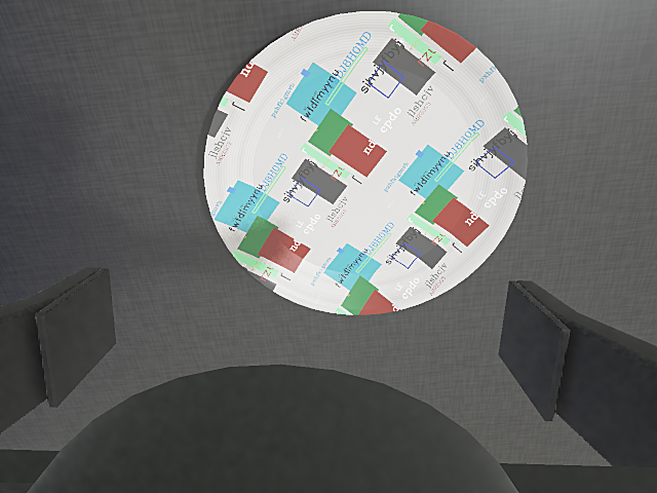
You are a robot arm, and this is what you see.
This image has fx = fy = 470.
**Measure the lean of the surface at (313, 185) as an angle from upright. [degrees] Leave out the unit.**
90

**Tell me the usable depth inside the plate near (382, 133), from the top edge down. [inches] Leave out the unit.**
0.4

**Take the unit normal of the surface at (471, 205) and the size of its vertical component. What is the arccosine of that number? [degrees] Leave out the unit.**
21

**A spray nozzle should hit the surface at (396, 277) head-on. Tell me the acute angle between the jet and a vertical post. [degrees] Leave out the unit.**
23

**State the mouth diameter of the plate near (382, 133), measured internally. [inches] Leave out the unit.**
6.2

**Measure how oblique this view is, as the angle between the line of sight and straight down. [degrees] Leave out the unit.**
30

